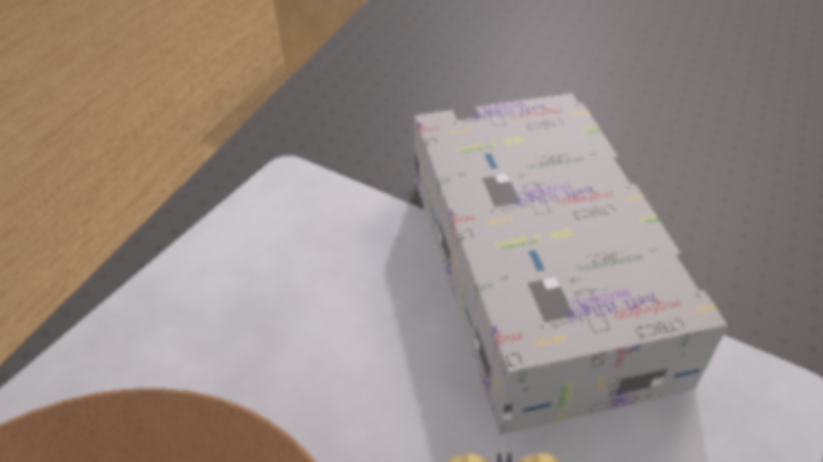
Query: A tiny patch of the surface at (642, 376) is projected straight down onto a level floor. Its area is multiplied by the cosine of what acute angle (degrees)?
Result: approx. 90 deg
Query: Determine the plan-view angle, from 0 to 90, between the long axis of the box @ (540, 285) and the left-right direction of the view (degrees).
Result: approx. 78 deg
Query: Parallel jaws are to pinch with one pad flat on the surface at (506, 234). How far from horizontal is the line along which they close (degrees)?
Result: approx. 90 deg
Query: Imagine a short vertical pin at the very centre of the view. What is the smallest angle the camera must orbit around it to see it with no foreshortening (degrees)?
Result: approx. 45 deg
